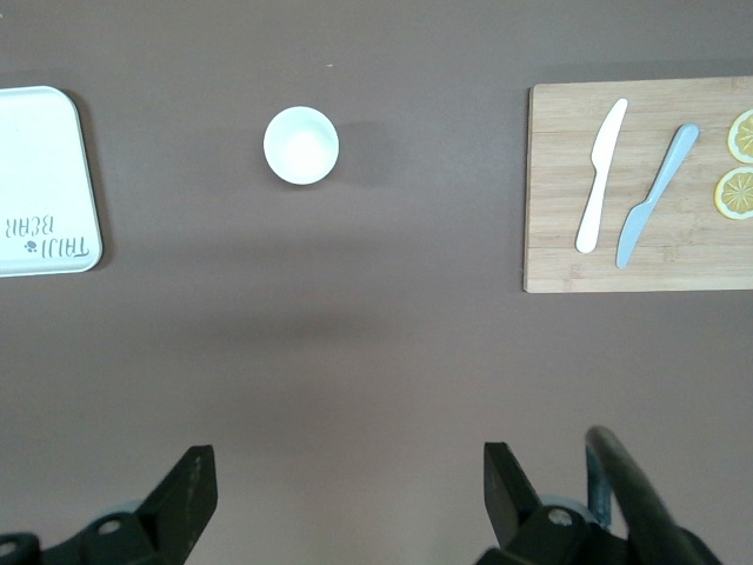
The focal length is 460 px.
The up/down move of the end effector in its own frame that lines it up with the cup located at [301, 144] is 0.177 metres up.
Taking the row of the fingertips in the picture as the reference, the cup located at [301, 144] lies above it.
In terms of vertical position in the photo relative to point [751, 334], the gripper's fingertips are further down.
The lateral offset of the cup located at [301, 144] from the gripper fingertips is 0.074 metres to the left.
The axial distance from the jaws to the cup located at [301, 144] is 0.376 metres.
